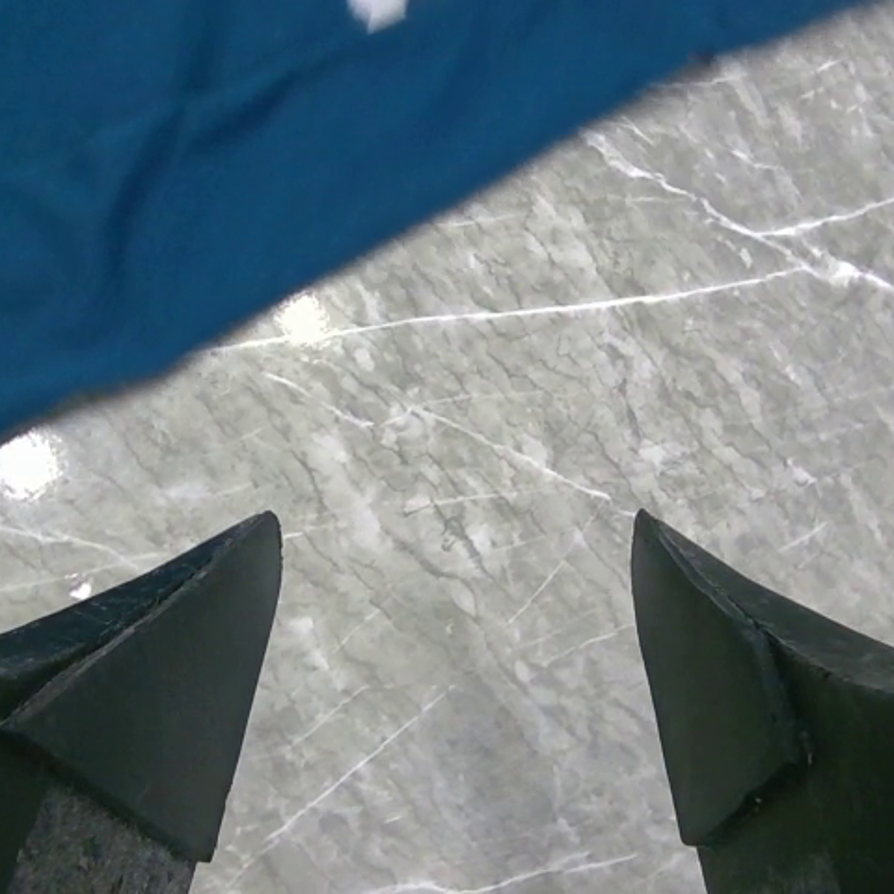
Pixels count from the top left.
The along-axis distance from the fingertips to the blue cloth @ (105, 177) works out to 16.8 centimeters.
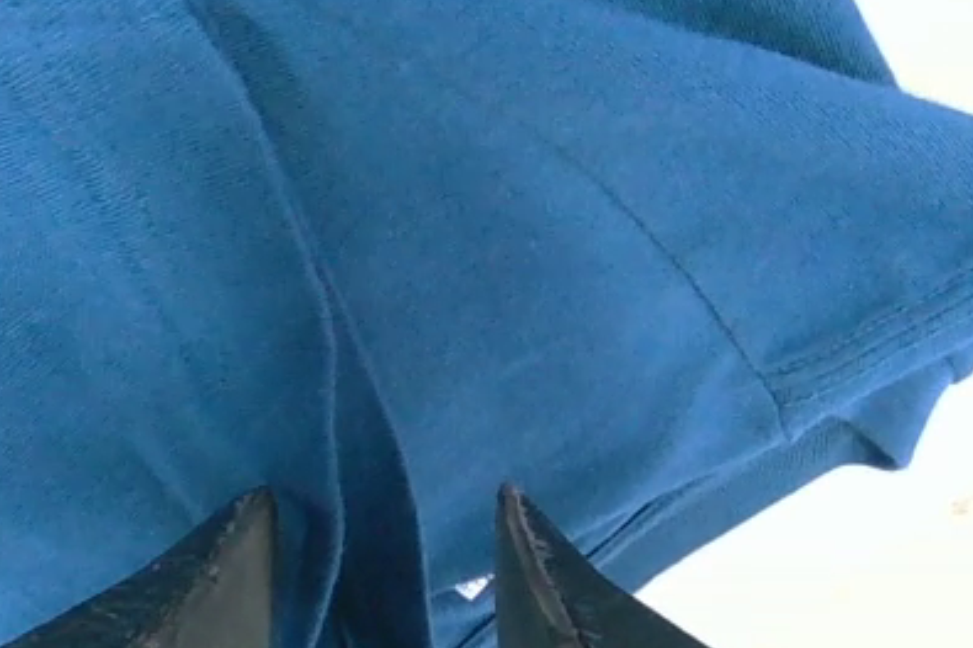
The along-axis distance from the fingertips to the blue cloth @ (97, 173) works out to 1.6 centimeters.
